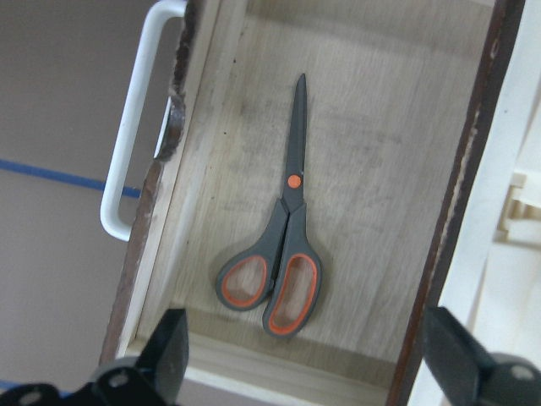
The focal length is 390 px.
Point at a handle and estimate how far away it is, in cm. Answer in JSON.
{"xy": [290, 308], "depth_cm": 29.1}
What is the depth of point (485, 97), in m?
0.20
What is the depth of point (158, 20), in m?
0.26
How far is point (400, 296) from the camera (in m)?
0.29
